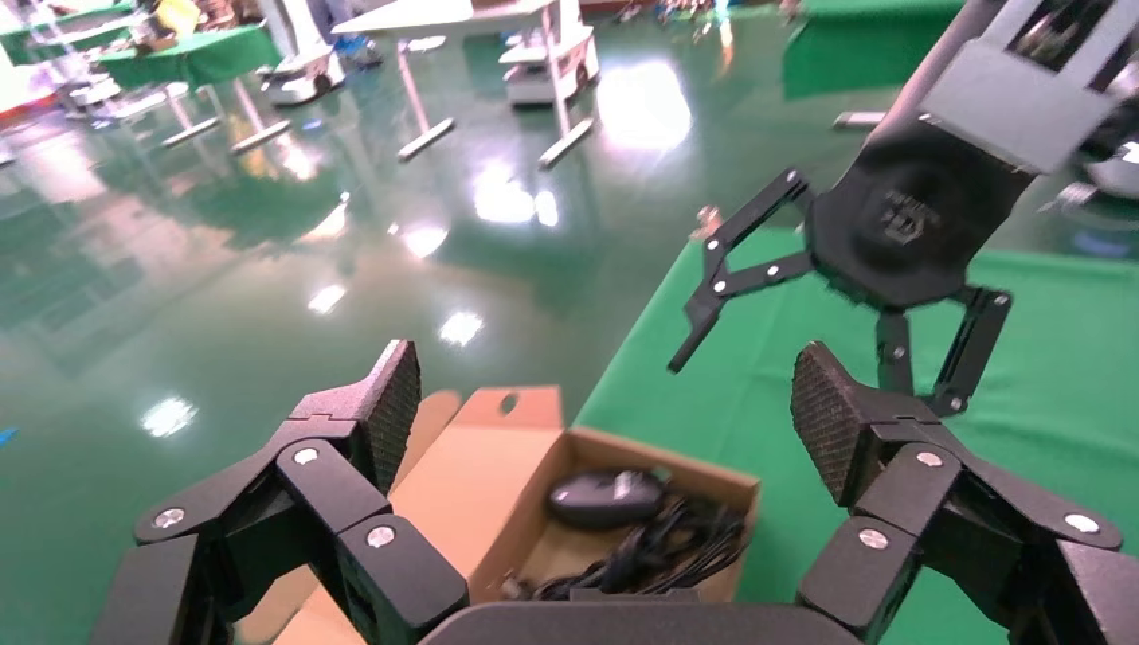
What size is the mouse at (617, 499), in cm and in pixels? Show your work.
True span ≈ 10.5 cm
Edge pixels: (548, 505), (665, 495)
Apparent span = sqrt((665 - 548)^2 + (505 - 495)^2) = 117 px
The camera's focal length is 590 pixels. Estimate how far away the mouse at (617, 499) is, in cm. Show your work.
Distance = focal length * true span / apparent span = 590 * 10.5 / 117 = 52.9 cm
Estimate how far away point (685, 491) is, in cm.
50.8
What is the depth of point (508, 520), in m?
0.50
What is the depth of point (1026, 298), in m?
0.62
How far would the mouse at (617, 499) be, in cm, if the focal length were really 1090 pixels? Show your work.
Distance = focal length * true span / apparent span = 1090 * 10.5 / 117 = 97.8 cm
